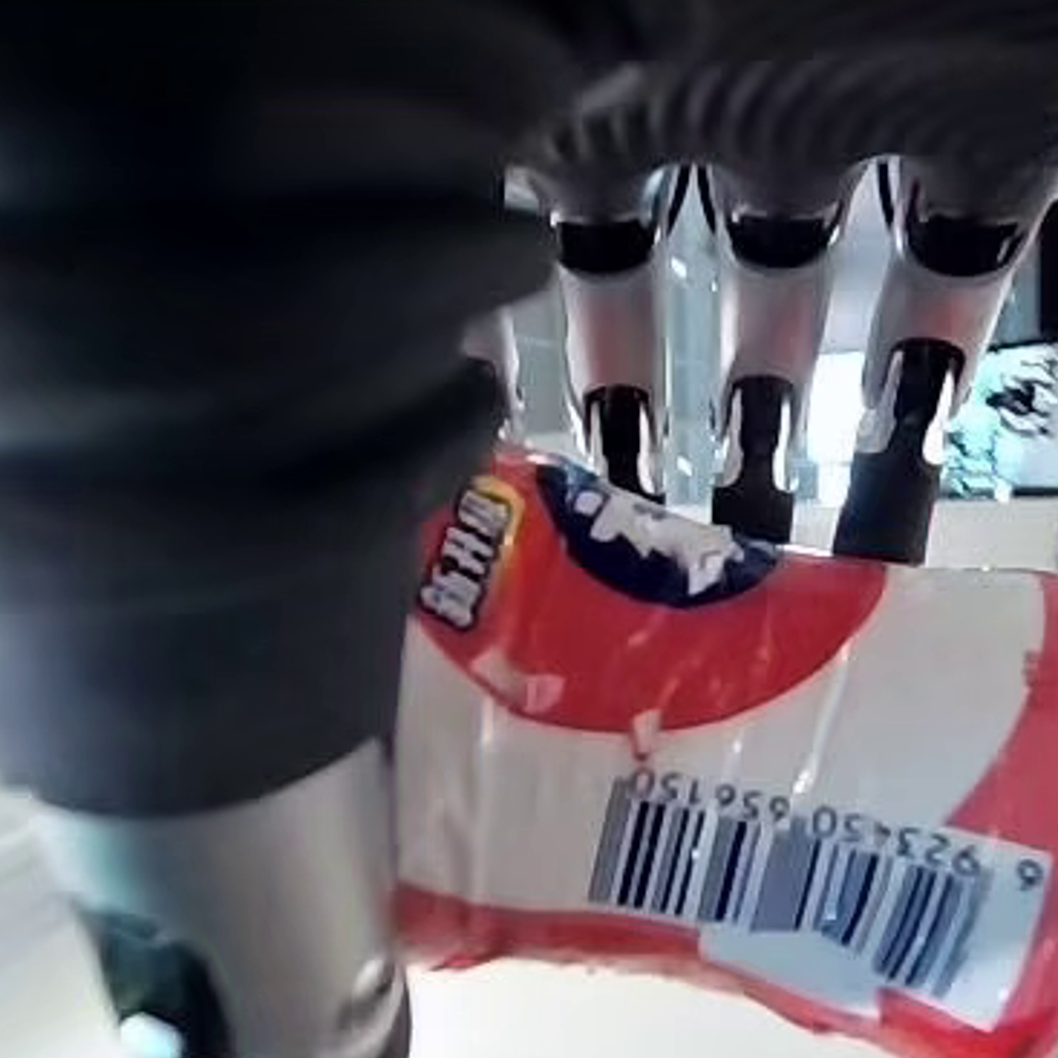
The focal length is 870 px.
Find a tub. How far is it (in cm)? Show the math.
Pixel: (774, 799)
Edges: (720, 991), (822, 558)
Apparent size = √((822 − 720)² + (991 − 558)²) = 445 px
Physical size ≈ 5.3 cm
Depth = focal length × physical size / apparent size = 870 × 5.3 / 445 = 10.4 cm
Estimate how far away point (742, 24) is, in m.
0.064
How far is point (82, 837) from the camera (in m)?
0.067
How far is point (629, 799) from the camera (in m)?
0.101
